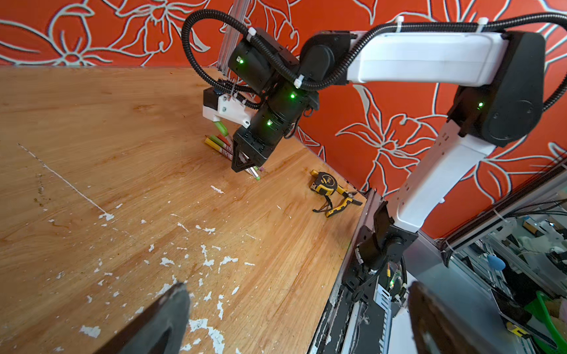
From where the camera is, is the point at (436, 268) the more distant one compared to the point at (313, 281)?
Answer: yes
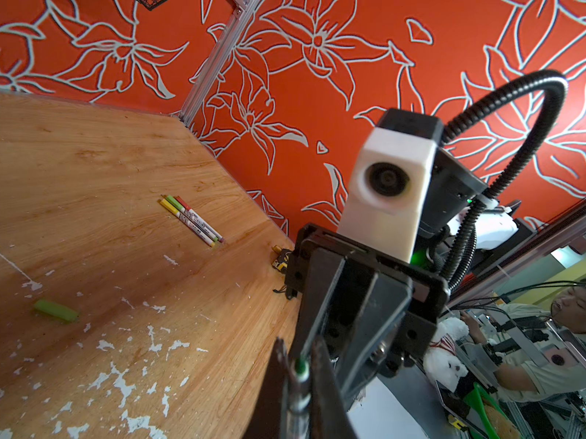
From where the camera is, is the point at (533, 194) the more distant one compared to the point at (384, 173)?
Answer: yes
